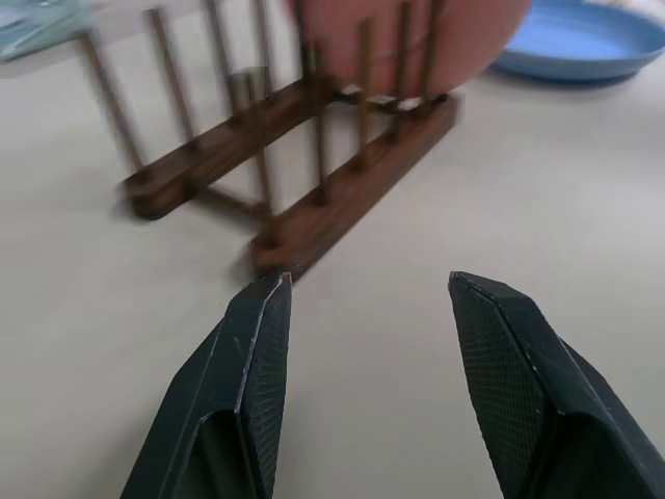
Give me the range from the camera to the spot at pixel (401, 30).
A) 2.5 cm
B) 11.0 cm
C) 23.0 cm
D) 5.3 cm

C) 23.0 cm

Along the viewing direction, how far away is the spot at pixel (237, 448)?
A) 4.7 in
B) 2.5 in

B) 2.5 in

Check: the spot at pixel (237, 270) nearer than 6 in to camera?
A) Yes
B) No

B) No

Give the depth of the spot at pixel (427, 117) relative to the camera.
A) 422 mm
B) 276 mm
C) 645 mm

B) 276 mm

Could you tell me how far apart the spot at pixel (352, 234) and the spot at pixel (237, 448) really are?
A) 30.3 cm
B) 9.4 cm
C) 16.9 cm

C) 16.9 cm

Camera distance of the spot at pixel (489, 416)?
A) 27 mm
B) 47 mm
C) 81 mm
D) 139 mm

C) 81 mm

